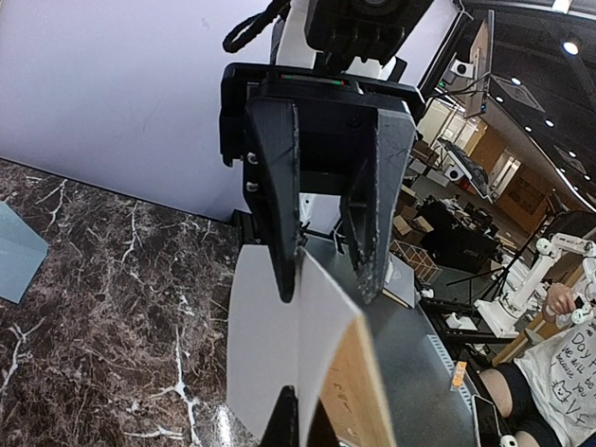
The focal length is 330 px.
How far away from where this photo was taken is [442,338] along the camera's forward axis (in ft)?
2.40

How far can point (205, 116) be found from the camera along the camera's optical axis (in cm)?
65.1

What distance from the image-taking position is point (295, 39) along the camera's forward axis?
166 mm

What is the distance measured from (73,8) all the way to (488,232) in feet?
13.76

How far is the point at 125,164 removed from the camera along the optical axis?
2.163 feet

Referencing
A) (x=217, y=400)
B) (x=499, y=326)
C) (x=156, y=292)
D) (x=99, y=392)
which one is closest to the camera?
(x=99, y=392)

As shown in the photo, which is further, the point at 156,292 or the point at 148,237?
the point at 148,237

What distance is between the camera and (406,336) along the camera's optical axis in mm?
678

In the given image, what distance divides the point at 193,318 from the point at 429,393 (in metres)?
0.47

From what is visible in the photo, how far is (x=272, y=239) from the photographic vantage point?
0.14 meters

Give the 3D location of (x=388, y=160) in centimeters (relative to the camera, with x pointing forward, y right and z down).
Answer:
(13.3, 3.8, -2.7)

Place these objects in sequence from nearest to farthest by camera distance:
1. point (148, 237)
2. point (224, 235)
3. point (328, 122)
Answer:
point (328, 122), point (148, 237), point (224, 235)

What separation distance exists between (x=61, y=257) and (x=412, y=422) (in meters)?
0.65

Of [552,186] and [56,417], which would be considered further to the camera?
[552,186]

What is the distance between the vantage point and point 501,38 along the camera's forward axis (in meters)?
3.27

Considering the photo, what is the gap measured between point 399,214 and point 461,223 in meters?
0.75

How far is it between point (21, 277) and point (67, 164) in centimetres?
37.6

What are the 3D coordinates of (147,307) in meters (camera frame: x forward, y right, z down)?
(0.441, -0.225, 0.126)

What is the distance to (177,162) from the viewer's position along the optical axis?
27.18 inches

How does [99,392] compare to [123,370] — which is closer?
[99,392]

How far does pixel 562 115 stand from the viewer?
3.55 m

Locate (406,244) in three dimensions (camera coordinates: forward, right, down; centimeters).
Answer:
(316.6, 109.1, 21.4)

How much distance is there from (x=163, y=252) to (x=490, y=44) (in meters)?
0.76
